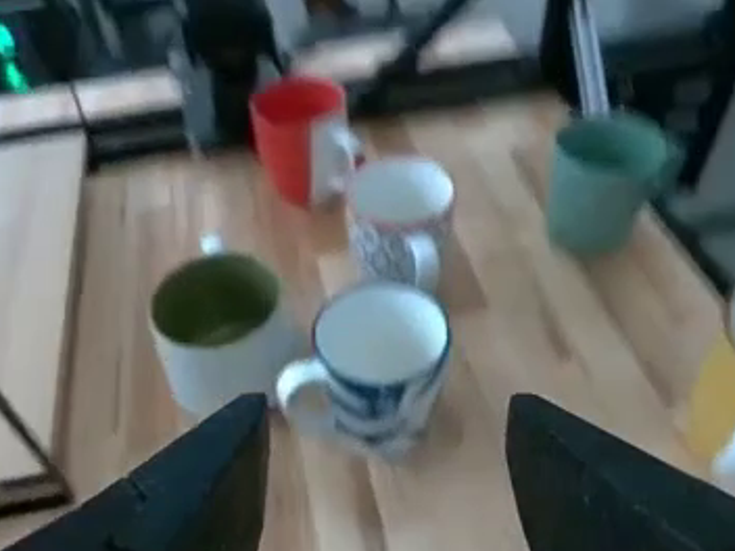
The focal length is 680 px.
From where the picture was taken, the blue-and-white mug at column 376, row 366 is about 42 cm away.
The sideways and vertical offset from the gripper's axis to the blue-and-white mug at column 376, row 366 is 1 cm to the right and 12 cm down.
